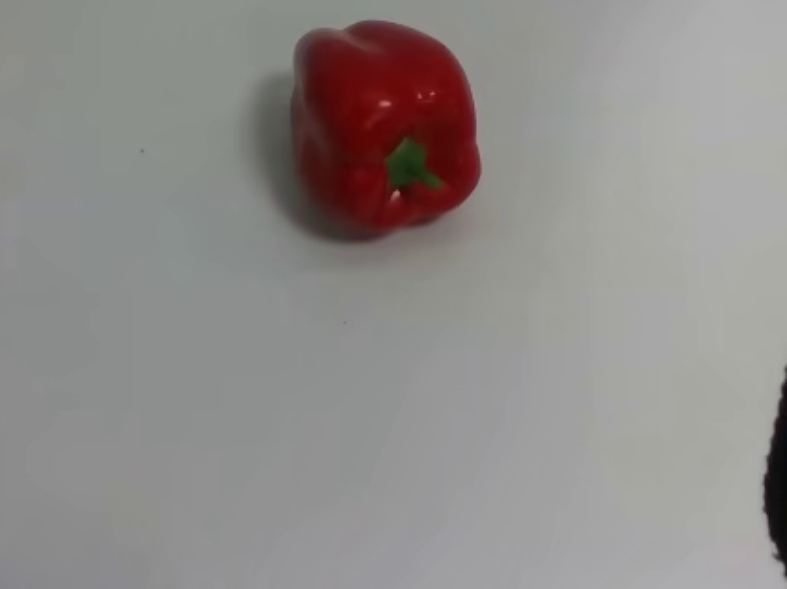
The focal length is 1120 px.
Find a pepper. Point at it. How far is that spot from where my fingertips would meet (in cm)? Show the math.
Where the fingertips would meet: at (379, 437), depth ≈ 12.0 cm
Pepper: at (384, 116), depth ≈ 42.3 cm
Ahead = object depth - fingertip depth = 42.3 - 12.0 = 30.3 cm
Right of the fingertips ≈ 1.4 cm
Down from the fingertips ≈ -4.4 cm
Distance = √(ahead² + right² + down²) = √(30.3² + 1.4² + (-4.4)²) = 30.6 cm
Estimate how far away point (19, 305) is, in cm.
42.5
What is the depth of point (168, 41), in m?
0.52
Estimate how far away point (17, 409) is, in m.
0.40
